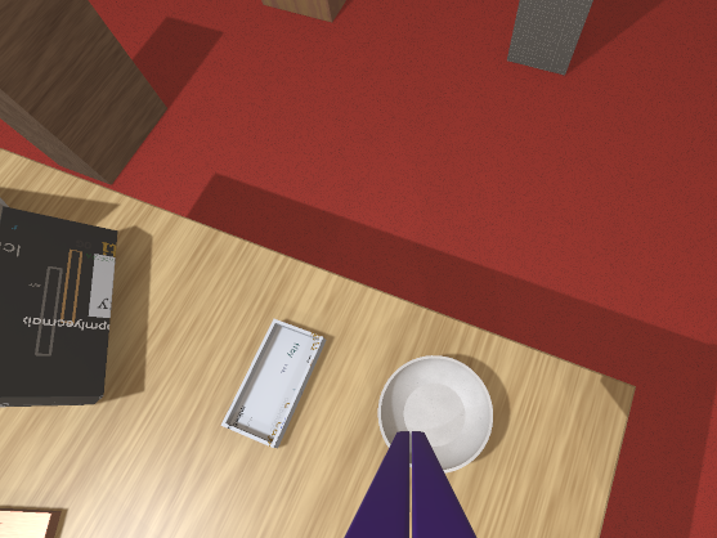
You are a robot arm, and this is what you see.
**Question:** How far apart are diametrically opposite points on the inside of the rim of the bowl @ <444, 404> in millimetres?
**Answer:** 80

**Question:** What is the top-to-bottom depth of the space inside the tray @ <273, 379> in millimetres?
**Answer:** 8

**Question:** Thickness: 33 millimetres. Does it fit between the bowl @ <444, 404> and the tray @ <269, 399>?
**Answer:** Yep.

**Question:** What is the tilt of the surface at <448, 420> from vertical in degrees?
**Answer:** 90

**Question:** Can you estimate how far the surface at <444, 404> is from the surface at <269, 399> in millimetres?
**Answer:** 141

